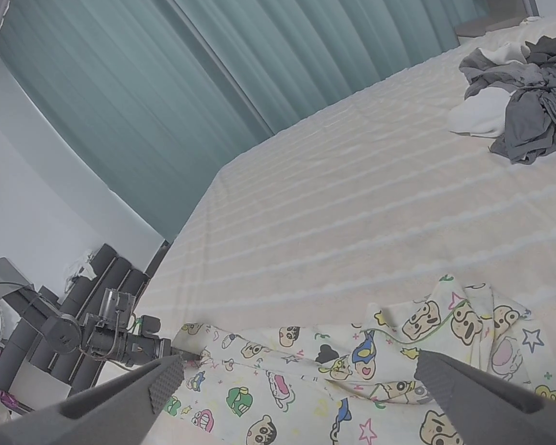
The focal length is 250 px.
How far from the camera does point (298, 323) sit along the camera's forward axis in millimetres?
376

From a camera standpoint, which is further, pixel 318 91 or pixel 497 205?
pixel 318 91

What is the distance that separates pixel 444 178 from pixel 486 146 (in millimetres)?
122

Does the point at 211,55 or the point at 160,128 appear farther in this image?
the point at 160,128

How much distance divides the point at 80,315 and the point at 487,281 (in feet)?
8.003

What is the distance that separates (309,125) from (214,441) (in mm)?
1184

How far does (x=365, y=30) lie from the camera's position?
3.738ft

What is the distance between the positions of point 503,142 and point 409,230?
26.1cm

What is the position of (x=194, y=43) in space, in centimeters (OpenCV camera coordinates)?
(-52.9, -111.1, 132.4)

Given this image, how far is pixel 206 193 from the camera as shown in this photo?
136.3cm

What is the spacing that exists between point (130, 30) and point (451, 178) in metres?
1.986

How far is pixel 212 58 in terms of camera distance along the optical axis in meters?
1.380

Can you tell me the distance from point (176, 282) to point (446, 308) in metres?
0.756

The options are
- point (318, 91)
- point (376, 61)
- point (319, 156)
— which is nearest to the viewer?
point (319, 156)

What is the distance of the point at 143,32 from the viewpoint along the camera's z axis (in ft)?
4.243

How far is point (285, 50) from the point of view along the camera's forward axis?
129.4 centimetres

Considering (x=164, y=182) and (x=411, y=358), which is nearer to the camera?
(x=411, y=358)

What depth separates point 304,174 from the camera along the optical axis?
30.44 inches

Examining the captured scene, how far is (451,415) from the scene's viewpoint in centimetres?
6.1

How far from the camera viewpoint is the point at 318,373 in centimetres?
26.7

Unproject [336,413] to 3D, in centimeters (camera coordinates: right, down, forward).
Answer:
(6.3, 21.2, 22.8)

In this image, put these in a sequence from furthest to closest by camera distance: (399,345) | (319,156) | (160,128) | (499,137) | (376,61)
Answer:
(160,128) → (376,61) → (319,156) → (499,137) → (399,345)

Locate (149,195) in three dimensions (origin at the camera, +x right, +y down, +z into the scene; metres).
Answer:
(-1.214, -0.258, 2.218)
